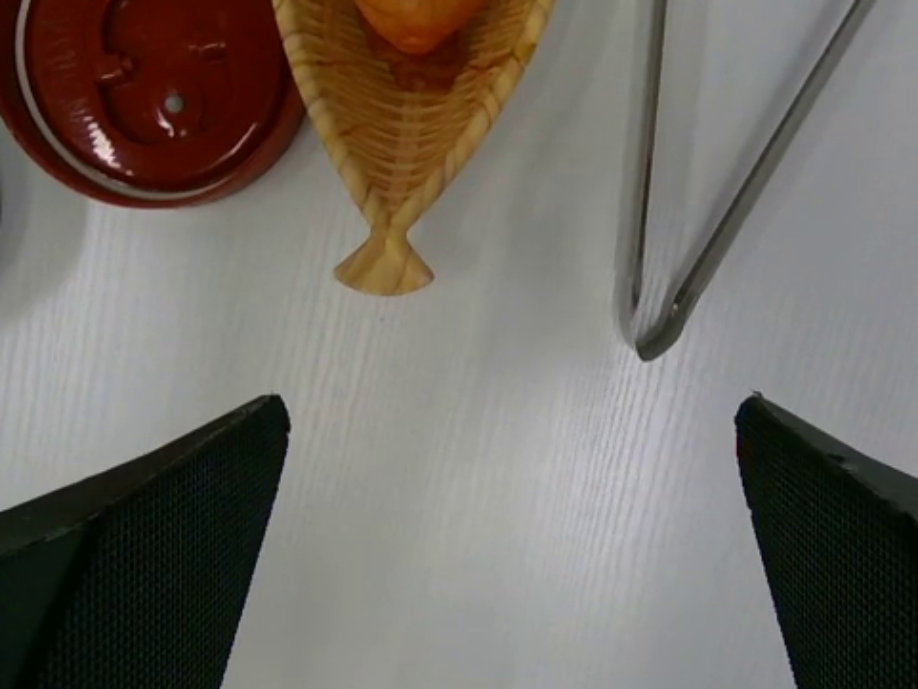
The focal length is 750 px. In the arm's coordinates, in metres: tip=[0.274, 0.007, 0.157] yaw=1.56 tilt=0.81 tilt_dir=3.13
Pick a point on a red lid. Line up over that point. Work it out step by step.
Red lid: at (132, 52)
Where the gripper would land: (509, 330)
Gap right in the image ≈ -0.142 m
Gap up in the image ≈ 0.105 m
Image right, in the arm's axes = (cos(yaw), sin(yaw)) = (cos(1.56), sin(1.56)) = (0.011, 1.000)
Image up, in the arm's axes = (-sin(yaw), cos(yaw)) = (-1.000, 0.011)
Move = gap right × image right + gap up × image up = -0.142 × (0.011, 1.000) + 0.105 × (-1.000, 0.011) = (-0.107, -0.141) m
Target = tip + move = (0.274, 0.007) + (-0.107, -0.141) = (0.167, -0.134) m
Length of the move = √((-0.107)² + (-0.141)²) = 0.177 m
Lined up before moving (within 0.02 m)? 0.177 ≥ 0.02, so no
